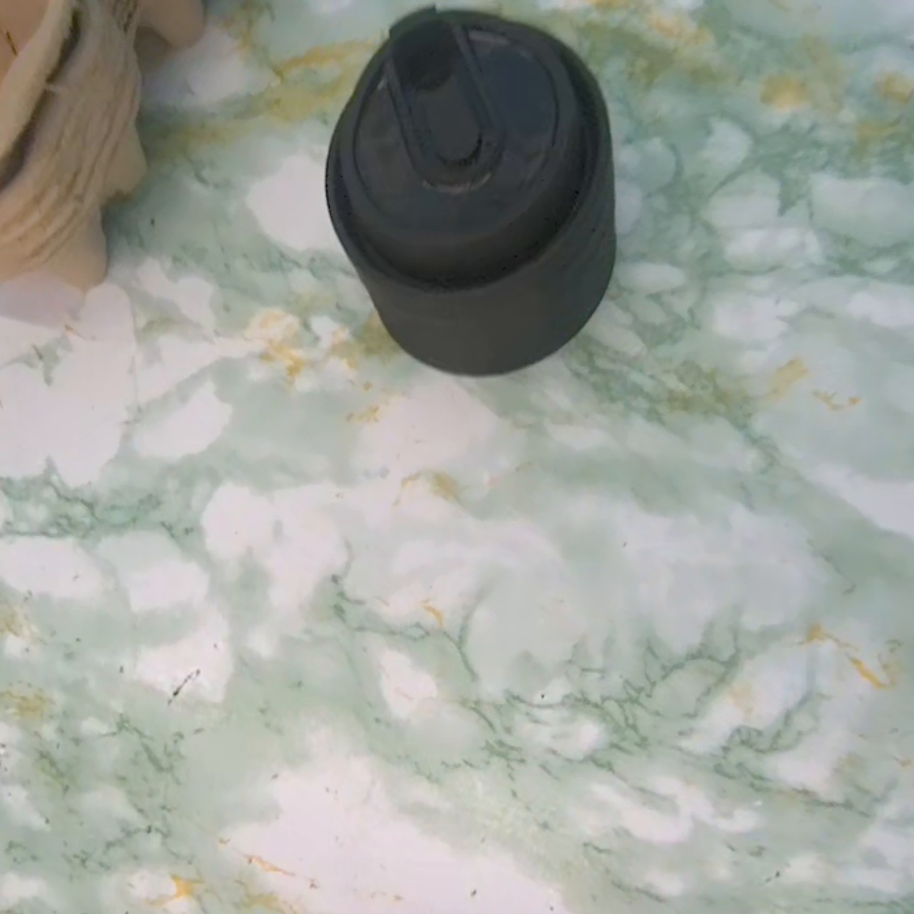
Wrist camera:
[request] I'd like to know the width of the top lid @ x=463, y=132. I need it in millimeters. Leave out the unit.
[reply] 75
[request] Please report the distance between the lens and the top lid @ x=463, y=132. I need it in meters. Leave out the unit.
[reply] 0.253
